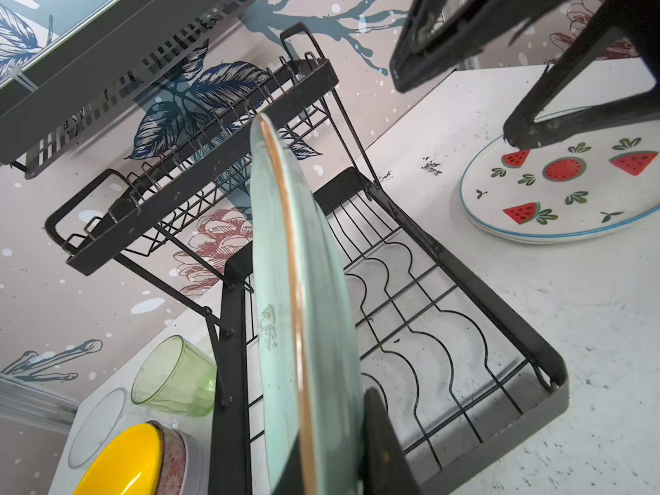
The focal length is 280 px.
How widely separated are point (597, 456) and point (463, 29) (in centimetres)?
26.1

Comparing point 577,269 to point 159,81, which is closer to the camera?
point 577,269

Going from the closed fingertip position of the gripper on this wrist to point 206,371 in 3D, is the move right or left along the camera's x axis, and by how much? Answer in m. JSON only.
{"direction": "left", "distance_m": 0.169}

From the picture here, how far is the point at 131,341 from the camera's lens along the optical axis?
65.6cm

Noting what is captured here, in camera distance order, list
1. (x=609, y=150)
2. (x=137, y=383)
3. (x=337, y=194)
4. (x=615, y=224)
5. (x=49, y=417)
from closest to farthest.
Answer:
1. (x=615, y=224)
2. (x=609, y=150)
3. (x=137, y=383)
4. (x=337, y=194)
5. (x=49, y=417)

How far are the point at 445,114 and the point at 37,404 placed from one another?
3.303ft

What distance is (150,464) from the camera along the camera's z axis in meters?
0.285

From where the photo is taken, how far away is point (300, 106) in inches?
8.74

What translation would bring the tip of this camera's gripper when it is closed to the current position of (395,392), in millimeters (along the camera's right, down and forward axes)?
(62, 84, 180)

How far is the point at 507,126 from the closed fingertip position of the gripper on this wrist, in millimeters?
168

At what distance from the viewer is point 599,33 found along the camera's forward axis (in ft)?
0.413

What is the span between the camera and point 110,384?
23.88 inches

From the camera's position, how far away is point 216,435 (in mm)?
278

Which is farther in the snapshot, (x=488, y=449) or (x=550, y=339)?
(x=550, y=339)

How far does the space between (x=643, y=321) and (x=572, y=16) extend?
0.531 m

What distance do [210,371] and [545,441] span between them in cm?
37.7

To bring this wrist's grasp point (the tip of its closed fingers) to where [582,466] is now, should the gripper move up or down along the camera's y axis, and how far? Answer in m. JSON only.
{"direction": "down", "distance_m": 0.090}

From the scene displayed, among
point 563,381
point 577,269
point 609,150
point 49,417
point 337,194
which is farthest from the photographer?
point 49,417

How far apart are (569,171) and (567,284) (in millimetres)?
131

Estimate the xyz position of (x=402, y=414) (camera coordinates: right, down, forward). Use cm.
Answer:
(6.8, 14.6, 26.0)

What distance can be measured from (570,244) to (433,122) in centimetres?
38.2

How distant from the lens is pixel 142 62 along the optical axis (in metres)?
0.359

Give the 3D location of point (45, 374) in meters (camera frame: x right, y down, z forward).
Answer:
(-0.590, 0.246, 0.612)

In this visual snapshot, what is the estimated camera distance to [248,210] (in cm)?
64.9

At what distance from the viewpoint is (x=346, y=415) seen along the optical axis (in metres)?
0.063

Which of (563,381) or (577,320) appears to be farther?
(577,320)

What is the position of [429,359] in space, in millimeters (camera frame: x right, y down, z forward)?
(101, 106, 278)
